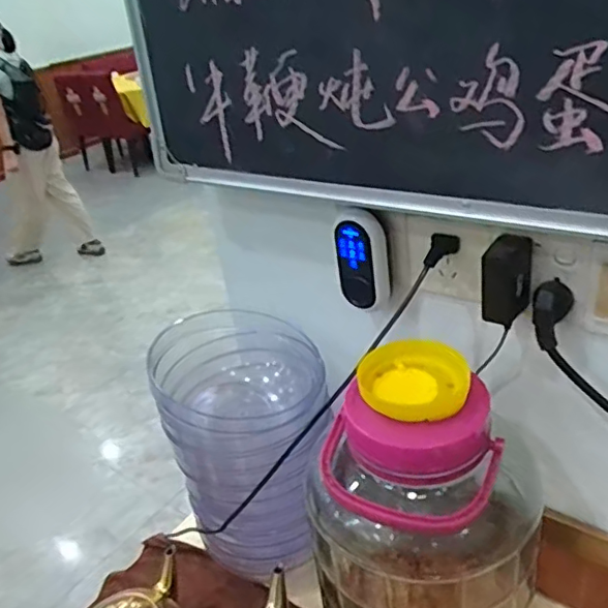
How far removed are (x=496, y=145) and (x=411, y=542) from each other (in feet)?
1.099

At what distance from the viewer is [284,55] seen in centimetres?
51.9

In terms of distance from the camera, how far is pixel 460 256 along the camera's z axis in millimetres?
574

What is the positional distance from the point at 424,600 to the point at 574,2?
462 millimetres

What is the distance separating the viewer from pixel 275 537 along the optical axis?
687 mm

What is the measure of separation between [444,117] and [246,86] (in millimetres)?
203

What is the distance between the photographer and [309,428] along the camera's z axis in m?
0.609

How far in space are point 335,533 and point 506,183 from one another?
0.344 meters

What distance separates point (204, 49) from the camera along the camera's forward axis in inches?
22.46

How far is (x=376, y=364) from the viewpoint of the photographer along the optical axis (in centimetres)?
54.5

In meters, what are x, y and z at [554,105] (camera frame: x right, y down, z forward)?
(0.172, -0.135, 0.407)

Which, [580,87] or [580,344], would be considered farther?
[580,344]

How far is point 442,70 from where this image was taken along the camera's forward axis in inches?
17.57

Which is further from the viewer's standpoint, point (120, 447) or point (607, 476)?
point (120, 447)

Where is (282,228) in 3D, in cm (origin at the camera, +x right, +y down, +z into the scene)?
(-2.9, -10.4, 81.7)

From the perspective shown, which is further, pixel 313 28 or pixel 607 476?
pixel 607 476

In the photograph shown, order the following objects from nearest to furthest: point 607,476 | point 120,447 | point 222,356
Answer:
point 607,476 < point 222,356 < point 120,447

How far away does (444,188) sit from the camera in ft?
1.601

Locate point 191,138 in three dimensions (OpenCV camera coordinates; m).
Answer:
(-0.122, -0.180, 0.645)

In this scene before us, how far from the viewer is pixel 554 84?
40.1cm

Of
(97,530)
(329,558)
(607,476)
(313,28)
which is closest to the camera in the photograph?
(313,28)

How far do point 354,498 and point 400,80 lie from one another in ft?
1.125

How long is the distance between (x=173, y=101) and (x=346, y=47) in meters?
0.240
